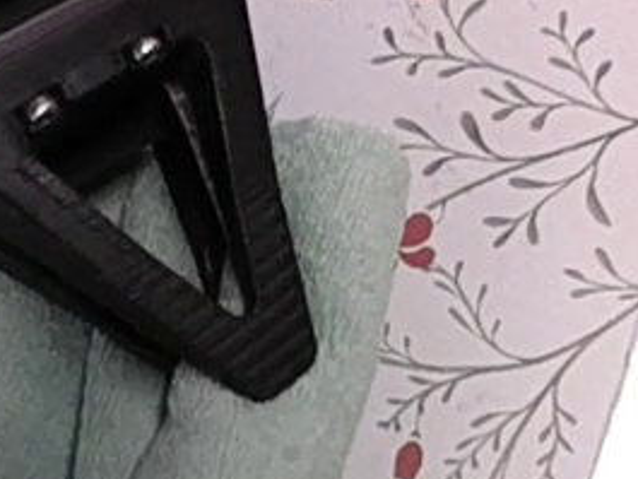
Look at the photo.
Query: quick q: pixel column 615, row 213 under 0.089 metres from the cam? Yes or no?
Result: No.
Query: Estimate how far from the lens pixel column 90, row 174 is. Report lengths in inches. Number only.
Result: 6.2
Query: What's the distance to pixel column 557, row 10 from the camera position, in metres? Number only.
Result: 0.210
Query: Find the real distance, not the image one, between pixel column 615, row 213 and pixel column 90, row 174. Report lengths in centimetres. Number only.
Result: 11.6
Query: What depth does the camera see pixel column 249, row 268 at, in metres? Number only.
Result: 0.147
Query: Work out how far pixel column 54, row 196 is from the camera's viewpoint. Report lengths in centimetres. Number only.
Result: 12.6
